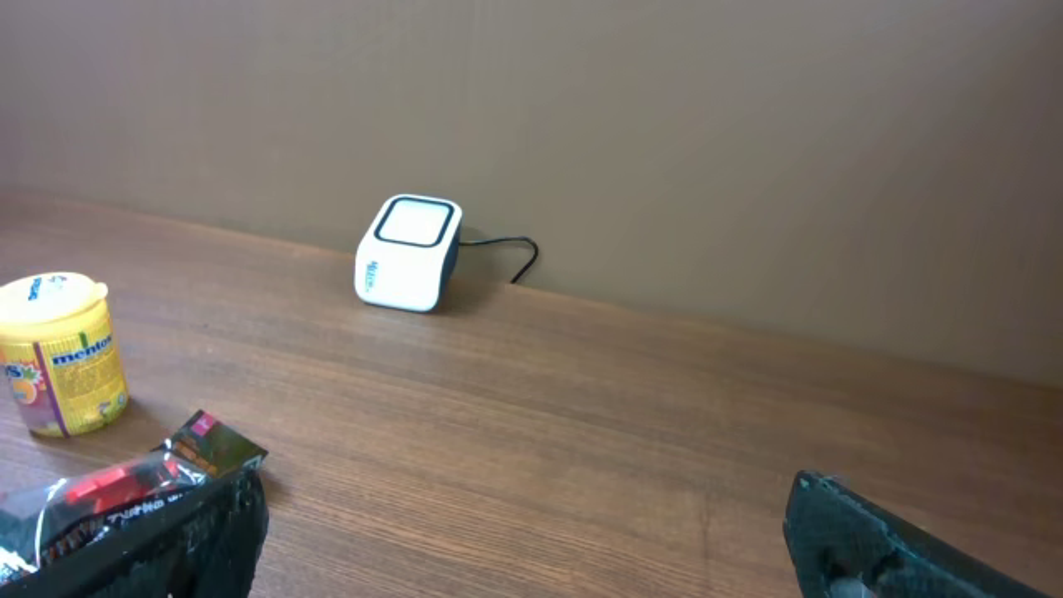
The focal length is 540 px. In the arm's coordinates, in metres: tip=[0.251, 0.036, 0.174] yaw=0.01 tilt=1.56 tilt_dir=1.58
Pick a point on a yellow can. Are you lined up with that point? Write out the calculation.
Yellow can: pixel (63, 372)
Going straight down, the gripper lands: below the picture
Offset right in the picture ~ -0.266 m
Offset up in the picture ~ 0.201 m
Picture right, in the arm's axes = (cos(yaw), sin(yaw)) = (cos(0.01), sin(0.01)) = (1.000, 0.010)
Picture up, in the arm's axes = (-sin(yaw), cos(yaw)) = (-0.010, 1.000)
Move = offset right * picture right + offset up * picture up = -0.266 * (1.000, 0.010) + 0.201 * (-0.010, 1.000) = (-0.268, 0.198) m
Target = tip + move = (0.251, 0.036) + (-0.268, 0.198) = (-0.017, 0.234) m
Distance to move = sqrt((-0.268)**2 + 0.198**2) = 0.333 m
Lined up (within 0.02 m)? 0.333 >= 0.02, so no
